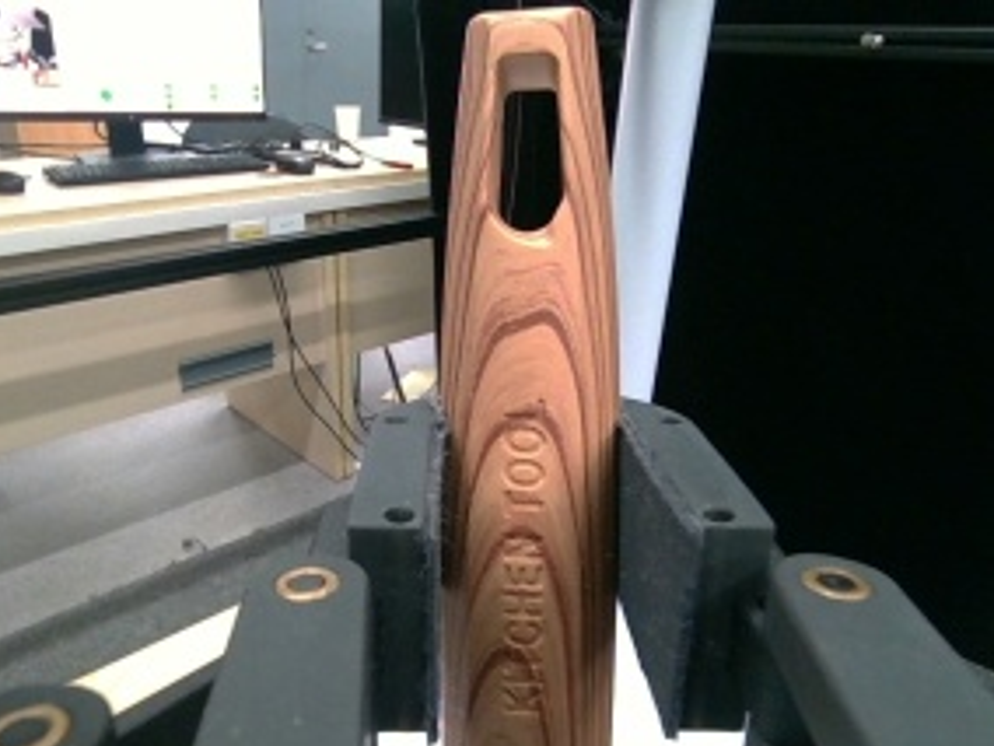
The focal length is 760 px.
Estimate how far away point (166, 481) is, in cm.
202.8
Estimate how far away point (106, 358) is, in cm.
150.8
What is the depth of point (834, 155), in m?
1.09
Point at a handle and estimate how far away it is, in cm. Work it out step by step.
Location: (530, 316)
Endpoints: (446, 423), (617, 423)
Span in pixels = 617 − 446 = 171 px
Real span ≈ 2.2 cm
Distance from the camera = focal length × real span ÷ span in pixels = 760 × 2.2 ÷ 171 = 9.8 cm
